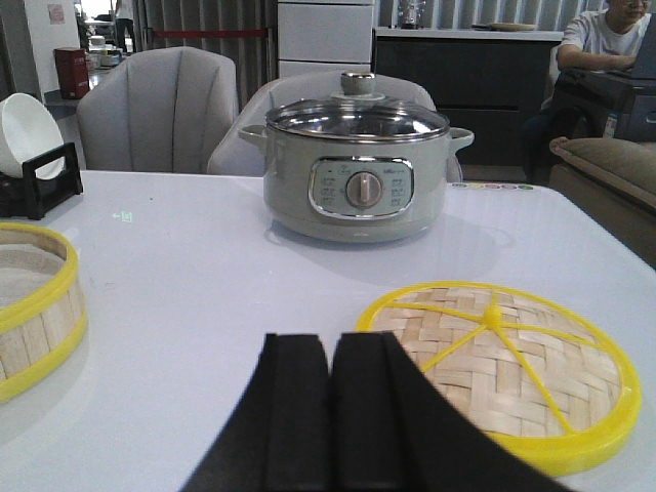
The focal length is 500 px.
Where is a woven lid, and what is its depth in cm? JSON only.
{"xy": [507, 370], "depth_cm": 36.5}
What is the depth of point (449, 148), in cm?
64.7
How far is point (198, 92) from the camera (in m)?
1.459
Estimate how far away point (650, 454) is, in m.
0.340
